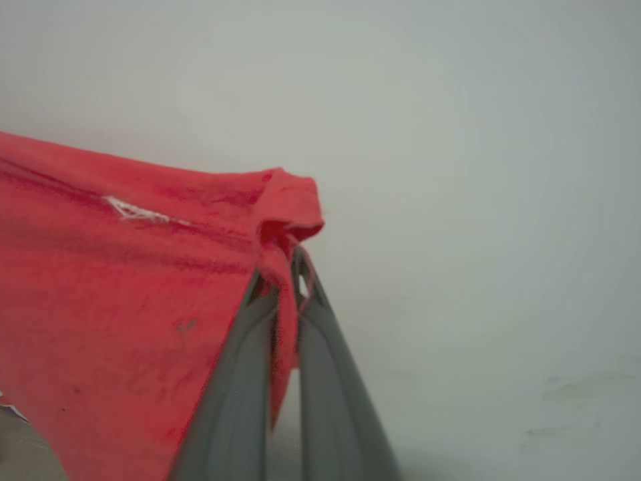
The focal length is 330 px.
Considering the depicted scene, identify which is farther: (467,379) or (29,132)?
(467,379)

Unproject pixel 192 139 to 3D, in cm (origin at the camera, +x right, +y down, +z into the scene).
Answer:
(-9.3, -7.4, 22.8)

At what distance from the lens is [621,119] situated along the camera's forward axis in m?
0.240

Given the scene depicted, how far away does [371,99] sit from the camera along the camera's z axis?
220 mm

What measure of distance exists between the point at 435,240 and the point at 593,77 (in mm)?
145

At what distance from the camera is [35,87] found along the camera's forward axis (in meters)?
0.204

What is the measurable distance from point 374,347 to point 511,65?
0.856 ft

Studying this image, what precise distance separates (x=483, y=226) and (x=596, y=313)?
15.6 centimetres

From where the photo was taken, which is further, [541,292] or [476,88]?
[541,292]

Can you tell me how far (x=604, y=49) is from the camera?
21.8cm

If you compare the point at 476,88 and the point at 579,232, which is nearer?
the point at 476,88

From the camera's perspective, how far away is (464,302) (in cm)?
31.0

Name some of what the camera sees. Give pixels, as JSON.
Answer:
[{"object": "garment", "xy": [55, 267]}]

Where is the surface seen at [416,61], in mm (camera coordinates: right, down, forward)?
(60, -112, 210)

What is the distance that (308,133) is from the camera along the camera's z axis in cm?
22.9

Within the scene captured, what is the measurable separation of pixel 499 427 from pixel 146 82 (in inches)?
20.19

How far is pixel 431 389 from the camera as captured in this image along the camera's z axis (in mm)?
376

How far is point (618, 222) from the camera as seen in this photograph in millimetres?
271
